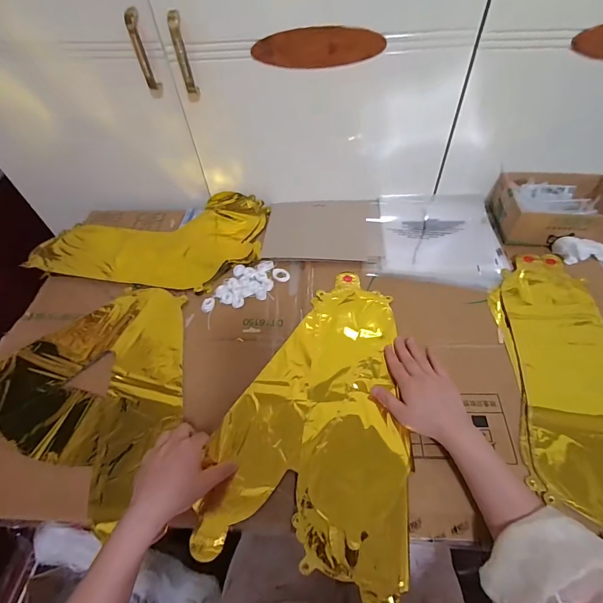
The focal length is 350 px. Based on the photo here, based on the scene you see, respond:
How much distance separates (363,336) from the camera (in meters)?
0.53

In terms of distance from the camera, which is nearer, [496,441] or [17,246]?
[496,441]

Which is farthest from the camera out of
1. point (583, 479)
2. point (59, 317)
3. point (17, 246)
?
point (17, 246)

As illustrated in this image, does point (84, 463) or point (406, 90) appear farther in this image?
point (406, 90)

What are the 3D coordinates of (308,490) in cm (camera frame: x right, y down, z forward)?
(0.8, 22.5, 41.1)

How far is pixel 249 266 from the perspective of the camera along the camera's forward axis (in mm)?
629

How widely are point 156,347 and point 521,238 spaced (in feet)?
2.16

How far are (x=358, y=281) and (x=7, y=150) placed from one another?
77.1cm

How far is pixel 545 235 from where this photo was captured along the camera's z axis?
2.062ft

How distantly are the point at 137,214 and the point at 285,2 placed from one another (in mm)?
476

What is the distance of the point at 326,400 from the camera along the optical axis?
1.565 ft

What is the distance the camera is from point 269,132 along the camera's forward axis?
2.158ft

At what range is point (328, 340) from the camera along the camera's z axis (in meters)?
0.53

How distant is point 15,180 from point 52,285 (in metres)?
0.35

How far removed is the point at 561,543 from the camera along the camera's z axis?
0.32 metres

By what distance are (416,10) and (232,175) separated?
39.4cm

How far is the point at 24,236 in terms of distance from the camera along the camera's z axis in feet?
2.89

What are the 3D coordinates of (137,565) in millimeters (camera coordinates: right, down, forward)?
(-155, 250, 327)

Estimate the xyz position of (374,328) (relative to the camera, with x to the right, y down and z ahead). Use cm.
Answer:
(11.3, 4.2, 54.3)

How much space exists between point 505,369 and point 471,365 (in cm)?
4.8

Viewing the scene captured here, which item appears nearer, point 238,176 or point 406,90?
point 406,90

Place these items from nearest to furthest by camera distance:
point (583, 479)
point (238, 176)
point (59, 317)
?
1. point (583, 479)
2. point (59, 317)
3. point (238, 176)

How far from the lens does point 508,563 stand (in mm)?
338
